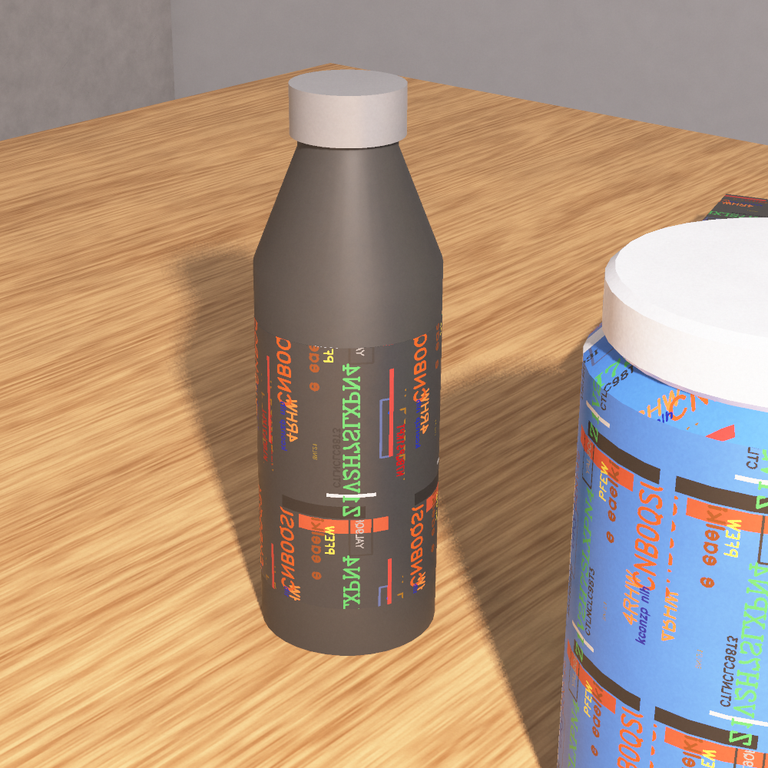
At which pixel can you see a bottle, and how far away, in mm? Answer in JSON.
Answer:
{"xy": [348, 376], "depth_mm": 402}

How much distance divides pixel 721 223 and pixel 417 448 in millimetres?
106

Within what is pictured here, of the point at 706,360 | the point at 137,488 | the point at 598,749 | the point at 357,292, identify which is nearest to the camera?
the point at 706,360

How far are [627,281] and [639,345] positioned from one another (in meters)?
0.016

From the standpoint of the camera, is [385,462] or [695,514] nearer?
[695,514]

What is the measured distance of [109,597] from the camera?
462 millimetres

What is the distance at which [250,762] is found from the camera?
1.283ft

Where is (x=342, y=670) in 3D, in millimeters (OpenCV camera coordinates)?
(-11, 78, 429)

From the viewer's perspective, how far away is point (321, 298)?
1.292 ft

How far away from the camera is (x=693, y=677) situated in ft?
1.046

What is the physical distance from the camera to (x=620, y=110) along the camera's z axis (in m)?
3.875

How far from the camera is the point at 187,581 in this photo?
0.471 metres

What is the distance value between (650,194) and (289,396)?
0.478 metres

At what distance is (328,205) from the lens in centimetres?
39.2

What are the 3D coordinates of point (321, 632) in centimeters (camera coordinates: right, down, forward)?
(-1.7, 6.8, 43.3)

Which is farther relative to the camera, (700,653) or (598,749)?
(598,749)

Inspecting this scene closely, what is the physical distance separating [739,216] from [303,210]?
14.23 inches

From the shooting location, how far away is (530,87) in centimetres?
398.3
